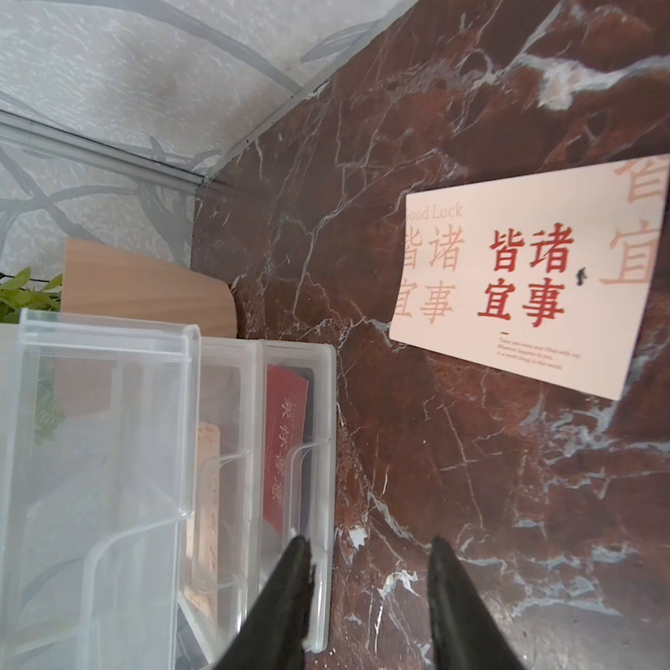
(1) vertically in the picture, does the red card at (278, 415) go down or up to reach the beige postcard?
Solution: up
(2) Answer right or left: where is the red card relative to the beige postcard in the photo?
Solution: left
(3) The beige postcard is staying where it is; to get the red card there, must it go farther from the camera or closer to it?
Solution: closer
